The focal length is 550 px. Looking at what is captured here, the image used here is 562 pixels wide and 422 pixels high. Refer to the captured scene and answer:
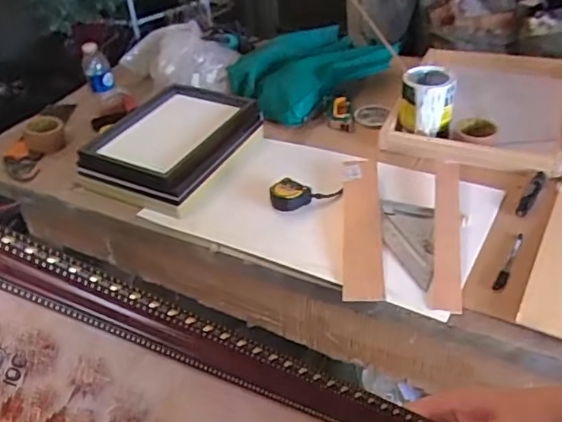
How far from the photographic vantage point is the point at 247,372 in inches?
12.40

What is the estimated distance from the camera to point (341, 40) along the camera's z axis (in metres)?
1.454

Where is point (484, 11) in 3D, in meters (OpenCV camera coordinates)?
(0.798, -0.781, 2.211)

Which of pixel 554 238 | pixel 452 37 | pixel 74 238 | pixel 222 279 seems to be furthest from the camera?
pixel 452 37

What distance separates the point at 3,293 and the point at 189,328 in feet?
0.312

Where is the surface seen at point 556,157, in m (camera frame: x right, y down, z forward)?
(0.533, -0.104, 1.090)

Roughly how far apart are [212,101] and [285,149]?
0.201 m

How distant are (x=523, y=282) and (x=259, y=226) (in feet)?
1.463

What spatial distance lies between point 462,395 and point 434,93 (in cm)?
84.4

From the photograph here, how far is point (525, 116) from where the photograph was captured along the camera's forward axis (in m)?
1.449

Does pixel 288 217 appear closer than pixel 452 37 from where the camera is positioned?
Yes

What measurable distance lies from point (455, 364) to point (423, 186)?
402mm

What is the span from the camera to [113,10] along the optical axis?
7.570 ft

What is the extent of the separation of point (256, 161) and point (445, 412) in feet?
2.666

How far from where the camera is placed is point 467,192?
1061 mm

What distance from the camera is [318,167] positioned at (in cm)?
122.4

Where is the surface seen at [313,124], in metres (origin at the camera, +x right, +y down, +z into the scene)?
(0.075, -0.200, 1.292)

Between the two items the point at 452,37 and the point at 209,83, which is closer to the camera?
the point at 209,83

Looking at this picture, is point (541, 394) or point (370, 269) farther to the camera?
point (370, 269)

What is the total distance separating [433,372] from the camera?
0.908m

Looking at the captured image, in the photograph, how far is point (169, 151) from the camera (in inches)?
54.39

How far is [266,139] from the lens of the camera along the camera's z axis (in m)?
1.276

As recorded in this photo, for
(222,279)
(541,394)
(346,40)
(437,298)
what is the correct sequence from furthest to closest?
(346,40), (222,279), (437,298), (541,394)
